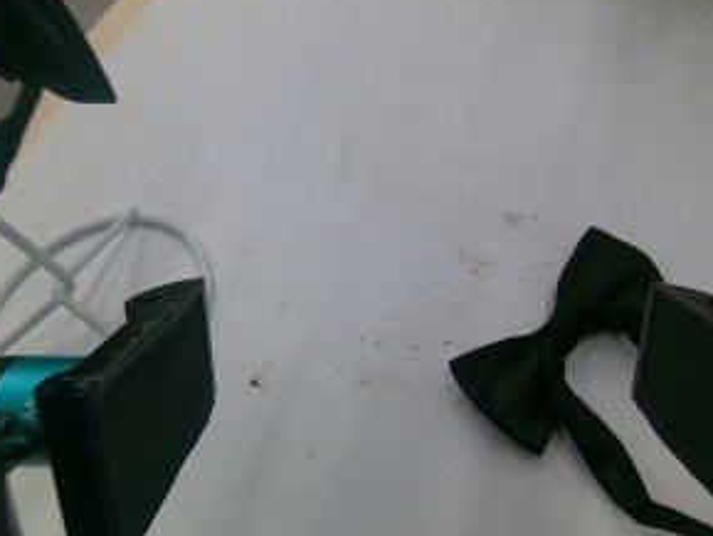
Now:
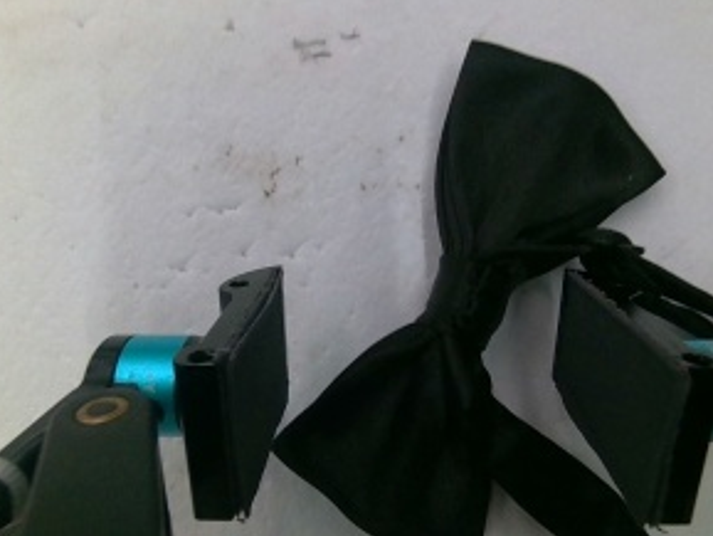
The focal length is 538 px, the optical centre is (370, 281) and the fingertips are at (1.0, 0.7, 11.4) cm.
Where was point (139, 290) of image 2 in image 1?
[398, 297]
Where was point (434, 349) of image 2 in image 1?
[538, 344]
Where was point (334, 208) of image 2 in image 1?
[505, 285]
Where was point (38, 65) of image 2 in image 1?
[385, 197]
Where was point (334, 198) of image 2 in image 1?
[506, 281]
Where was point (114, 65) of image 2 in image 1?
[418, 205]
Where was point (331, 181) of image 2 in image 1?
[507, 274]
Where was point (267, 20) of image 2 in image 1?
[495, 203]
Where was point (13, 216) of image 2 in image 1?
[350, 252]
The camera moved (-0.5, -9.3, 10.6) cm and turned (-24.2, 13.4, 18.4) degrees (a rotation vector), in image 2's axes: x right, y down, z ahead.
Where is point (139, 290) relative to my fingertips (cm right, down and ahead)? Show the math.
In image 1: (398, 297)
Lens distortion: small
Without the rotation = (398, 297) rotated by (24.2, -13.4, -18.4) degrees = (233, 70)
Shift in y = 70 − 290 = -220 px
Pixels from centre = 70 − 281 = -211 px
Depth = (focal length × move down − pixels from centre × move ahead) / shift = (538 × (-9.3) − (-211) × 10.6) / (-220) = (-5003.4 − (-2236.6)) / (-220) = -2766.8 / (-220) = 12.6 cm
Right of the camera = (x − centre x) × depth / focal length = (139 − 370) × 12.6 / 538 = -5.4 cm
Down from the camera = (y − centre y) × depth / focal length = (290 − 281) × 12.6 / 538 = 0.2 cm
Offset = (right, down, depth) − fingertips = (-5.4, 0.2, 12.6) − (1.0, 0.7, 11.4) = (-6.4, -0.5, 1.2) cm
Between the fingers? no
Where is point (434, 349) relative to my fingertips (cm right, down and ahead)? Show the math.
In image 1: (538, 344)
Lens distortion: small
Without the rotation = (538, 344) rotated by (24.2, -13.4, -18.4) degrees = (387, 78)
Shift in y = 78 − 349 = -271 px
Pixels from centre = 78 − 281 = -203 px
Depth = (focal length × move down − pixels from centre × move ahead) / shift = (538 × (-9.3) − (-203) × 10.6) / (-271) = (-5003.4 − (-2151.8)) / (-271) = -2851.6 / (-271) = 10.5 cm
Right of the camera = (x − centre x) × depth / focal length = (434 − 370) × 10.5 / 538 = 1.2 cm
Down from the camera = (y − centre y) × depth / focal length = (349 − 281) × 10.5 / 538 = 1.3 cm
Offset = (right, down, depth) − fingertips = (1.2, 1.3, 10.5) − (1.0, 0.7, 11.4) = (0.2, 0.6, -0.9) cm
Between the fingers? yes
